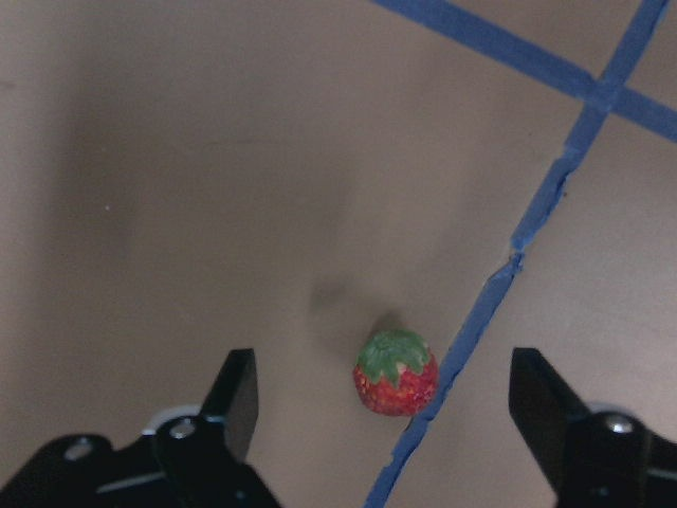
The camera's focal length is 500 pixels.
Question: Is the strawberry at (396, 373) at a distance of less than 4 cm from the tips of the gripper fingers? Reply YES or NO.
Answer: YES

